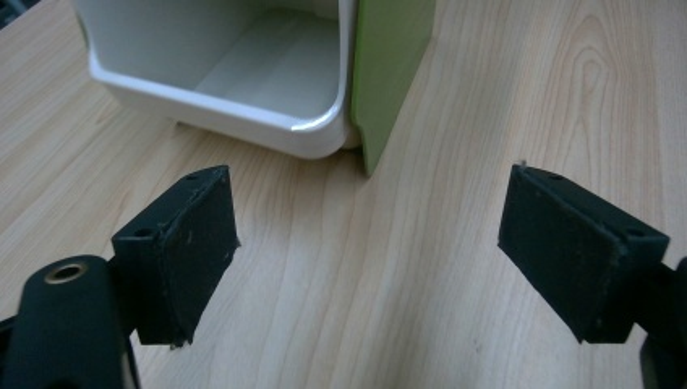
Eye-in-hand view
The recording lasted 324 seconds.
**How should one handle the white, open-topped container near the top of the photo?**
Grip it firmly by a rigid wall and keep it level so that any contents do not spill.

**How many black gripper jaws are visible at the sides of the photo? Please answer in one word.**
Two

**Find the distance between the white drawer at (243, 73) and the camera. Answer in inches. Tell me briefly.**
Maybe 9.9 inches.

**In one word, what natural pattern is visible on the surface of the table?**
Woodgrain

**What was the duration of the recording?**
324 seconds

**Pixel (164, 371) closer than pixel (128, 57)? Answer yes or no.**
yes

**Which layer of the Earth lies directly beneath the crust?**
The mantle

**the depth at pixel (592, 33) (inches)? Tell me briefly.**
Maybe 9.8 inches.

